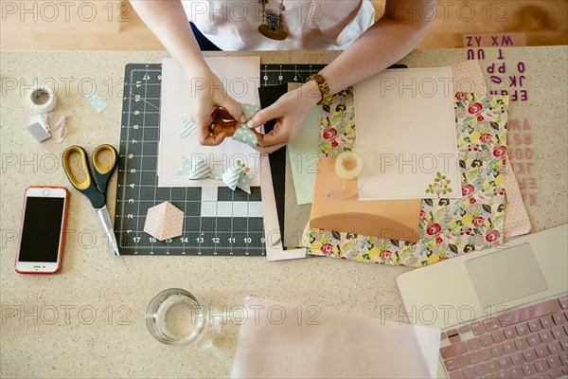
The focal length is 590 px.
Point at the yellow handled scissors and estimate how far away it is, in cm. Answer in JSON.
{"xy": [96, 183], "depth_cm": 95.1}
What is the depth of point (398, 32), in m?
0.943
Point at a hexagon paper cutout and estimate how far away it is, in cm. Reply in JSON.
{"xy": [164, 222], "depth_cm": 93.7}
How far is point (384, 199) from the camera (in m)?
0.935
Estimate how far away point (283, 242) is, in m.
0.929
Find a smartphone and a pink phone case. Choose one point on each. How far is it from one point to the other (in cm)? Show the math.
Smartphone: at (42, 230), depth ~ 93.3 cm
Pink phone case: at (62, 233), depth ~ 93.2 cm
Gap across the image ~ 3.4 cm
Depth gap = 93.3 - 93.2 = 0.1 cm
Total distance = sqrt(gap across the image**2 + depth gap**2) = sqrt(3.4**2 + 0.1**2) = 3.4 cm
